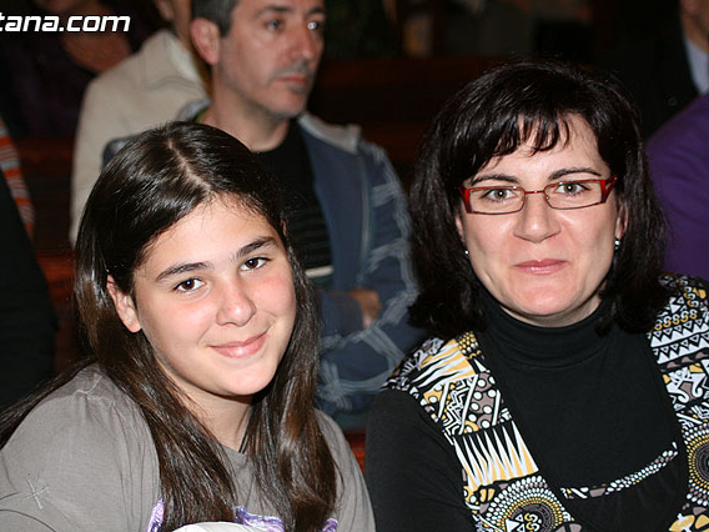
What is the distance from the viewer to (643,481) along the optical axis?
68.2 inches

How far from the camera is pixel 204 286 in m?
1.54

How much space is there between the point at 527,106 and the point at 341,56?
327 centimetres

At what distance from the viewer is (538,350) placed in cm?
182

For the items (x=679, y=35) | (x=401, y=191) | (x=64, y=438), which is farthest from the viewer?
(x=679, y=35)

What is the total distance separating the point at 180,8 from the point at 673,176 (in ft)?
5.56

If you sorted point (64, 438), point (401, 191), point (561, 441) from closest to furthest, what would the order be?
point (64, 438)
point (561, 441)
point (401, 191)

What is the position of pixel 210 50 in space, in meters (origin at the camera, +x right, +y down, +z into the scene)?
(-0.41, -0.61, 2.76)

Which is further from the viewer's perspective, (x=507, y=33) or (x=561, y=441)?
(x=507, y=33)

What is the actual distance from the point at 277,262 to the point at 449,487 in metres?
0.48

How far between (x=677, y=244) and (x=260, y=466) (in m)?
1.36

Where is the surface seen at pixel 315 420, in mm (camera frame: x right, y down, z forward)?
(-71, 278, 1746)

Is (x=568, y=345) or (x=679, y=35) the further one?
(x=679, y=35)

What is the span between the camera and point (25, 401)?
5.32 ft

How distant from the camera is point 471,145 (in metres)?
1.76

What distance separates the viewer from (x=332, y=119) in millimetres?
4640

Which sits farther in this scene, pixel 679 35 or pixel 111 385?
pixel 679 35

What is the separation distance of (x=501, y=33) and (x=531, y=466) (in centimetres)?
537

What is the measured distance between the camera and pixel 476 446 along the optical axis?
169 centimetres

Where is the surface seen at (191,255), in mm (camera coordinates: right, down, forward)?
(-255, -17, 1512)

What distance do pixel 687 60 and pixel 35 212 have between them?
8.14ft

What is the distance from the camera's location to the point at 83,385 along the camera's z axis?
155 centimetres

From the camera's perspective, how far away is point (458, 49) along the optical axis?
6977mm
